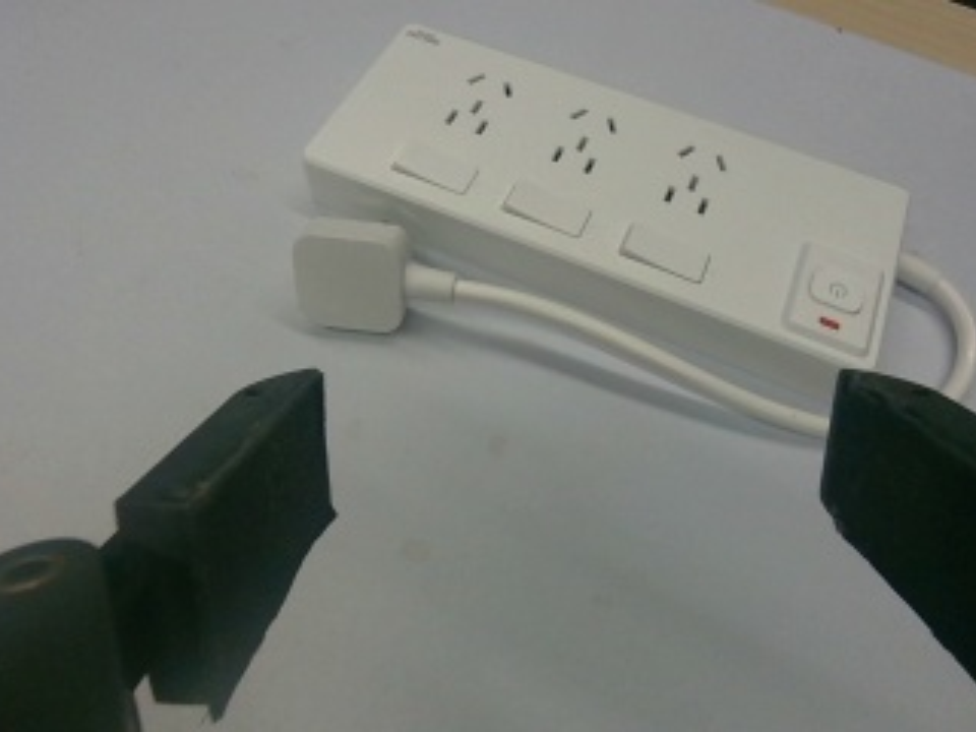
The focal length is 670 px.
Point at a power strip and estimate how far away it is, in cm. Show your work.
Position in the image: (687, 230)
Edges: (336, 110), (886, 302)
Size in pixels = √((886 - 336)² + (302 - 110)²) = 583 px
Real size ≈ 21.0 cm
Distance = focal length × real size / size in pixels = 670 × 21.0 / 583 = 24.1 cm
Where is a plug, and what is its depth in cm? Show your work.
Position in the image: (361, 276)
Edges: (295, 270), (453, 283)
Size in pixels = √((453 - 295)² + (283 - 270)²) = 159 px
Real size ≈ 5.2 cm
Distance = focal length × real size / size in pixels = 670 × 5.2 / 159 = 21.9 cm
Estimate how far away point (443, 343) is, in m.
0.236
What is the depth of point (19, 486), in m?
0.205
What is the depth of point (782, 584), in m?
0.203
